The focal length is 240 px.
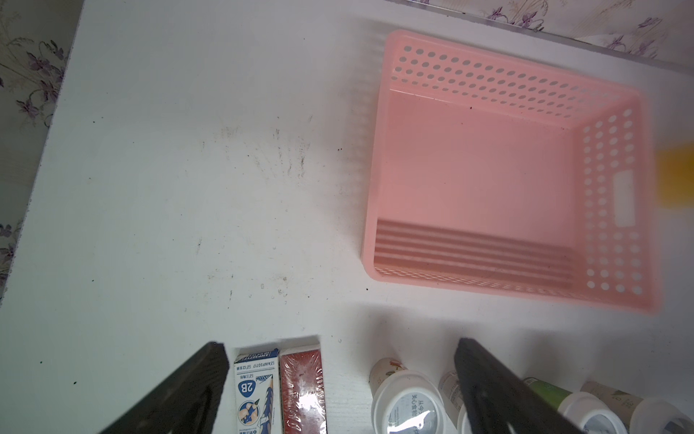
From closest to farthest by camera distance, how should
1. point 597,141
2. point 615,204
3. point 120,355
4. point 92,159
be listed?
point 120,355 < point 92,159 < point 615,204 < point 597,141

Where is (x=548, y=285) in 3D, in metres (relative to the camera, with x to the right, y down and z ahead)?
(0.286, 0.094, 0.339)

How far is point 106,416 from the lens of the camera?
258mm

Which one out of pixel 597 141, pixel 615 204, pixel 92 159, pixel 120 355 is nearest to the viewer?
pixel 120 355

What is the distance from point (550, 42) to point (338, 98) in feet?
1.200

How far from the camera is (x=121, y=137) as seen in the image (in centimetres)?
29.5

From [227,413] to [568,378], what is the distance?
43.6 centimetres

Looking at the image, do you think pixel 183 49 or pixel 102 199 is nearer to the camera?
pixel 102 199

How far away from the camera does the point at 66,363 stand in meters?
0.260

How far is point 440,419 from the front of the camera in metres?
0.228

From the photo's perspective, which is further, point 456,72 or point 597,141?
point 597,141

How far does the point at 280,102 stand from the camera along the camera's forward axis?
325 millimetres

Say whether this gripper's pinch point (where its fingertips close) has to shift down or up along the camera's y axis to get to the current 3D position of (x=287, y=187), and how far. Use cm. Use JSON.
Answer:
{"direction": "up", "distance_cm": 8.2}

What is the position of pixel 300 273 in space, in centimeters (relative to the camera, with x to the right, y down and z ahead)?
(-5.2, 6.9, 30.1)

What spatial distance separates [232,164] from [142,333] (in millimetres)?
206

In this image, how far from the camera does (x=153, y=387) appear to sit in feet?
0.876

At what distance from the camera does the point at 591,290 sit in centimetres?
32.3

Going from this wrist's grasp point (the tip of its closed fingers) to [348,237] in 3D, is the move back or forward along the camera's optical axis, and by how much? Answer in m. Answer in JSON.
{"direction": "forward", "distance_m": 0.219}

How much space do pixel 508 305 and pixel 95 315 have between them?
1.643ft

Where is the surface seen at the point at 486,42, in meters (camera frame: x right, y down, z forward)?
(0.224, -0.251, 0.379)

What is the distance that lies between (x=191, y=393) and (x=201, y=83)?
0.347m

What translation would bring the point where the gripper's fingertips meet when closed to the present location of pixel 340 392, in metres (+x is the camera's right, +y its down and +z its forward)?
(-0.003, 0.149, 0.195)

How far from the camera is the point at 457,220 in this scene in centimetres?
33.4

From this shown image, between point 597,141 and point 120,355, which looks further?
point 597,141

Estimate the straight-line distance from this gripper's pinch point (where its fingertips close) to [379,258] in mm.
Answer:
223

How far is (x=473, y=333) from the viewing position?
12.53 inches

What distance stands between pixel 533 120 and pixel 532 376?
0.338 meters
